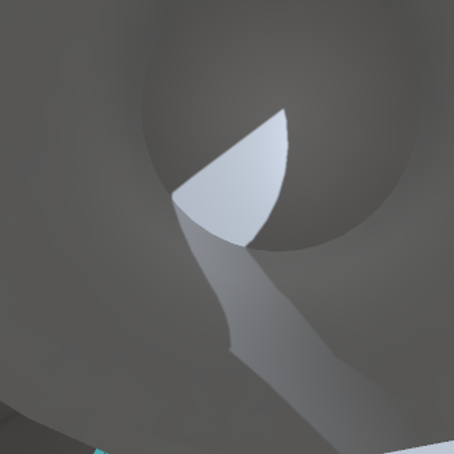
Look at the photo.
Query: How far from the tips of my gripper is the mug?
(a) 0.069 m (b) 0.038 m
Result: (b)
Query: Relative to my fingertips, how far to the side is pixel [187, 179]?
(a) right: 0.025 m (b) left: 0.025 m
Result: (b)
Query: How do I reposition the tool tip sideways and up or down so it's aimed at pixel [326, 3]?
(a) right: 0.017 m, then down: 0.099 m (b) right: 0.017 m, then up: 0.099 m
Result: (b)
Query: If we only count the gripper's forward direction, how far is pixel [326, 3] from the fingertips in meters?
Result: 0.006 m.
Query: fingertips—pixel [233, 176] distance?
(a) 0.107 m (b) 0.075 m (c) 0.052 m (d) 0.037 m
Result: (c)
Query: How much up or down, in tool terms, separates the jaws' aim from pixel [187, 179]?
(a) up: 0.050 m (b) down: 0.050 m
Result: (a)
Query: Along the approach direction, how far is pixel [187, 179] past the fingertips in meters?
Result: 0.008 m.
